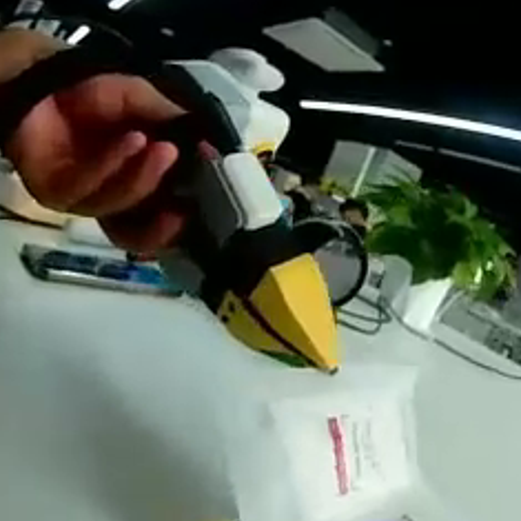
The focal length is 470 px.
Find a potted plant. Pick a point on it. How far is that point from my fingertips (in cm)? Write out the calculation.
Where the fingertips would meet: at (357, 494), depth ≈ 12.8 cm
Potted plant: at (433, 227), depth ≈ 91.9 cm
Ahead = object depth - fingertip depth = 91.9 - 12.8 = 79.1 cm
Right of the fingertips ≈ 22.1 cm
Down from the fingertips ≈ -20.8 cm
Distance = √(ahead² + right² + down²) = √(79.1² + 22.1² + (-20.8)²) = 84.7 cm
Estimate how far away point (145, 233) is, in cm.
20.7
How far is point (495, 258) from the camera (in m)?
0.943
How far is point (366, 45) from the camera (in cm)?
370.0
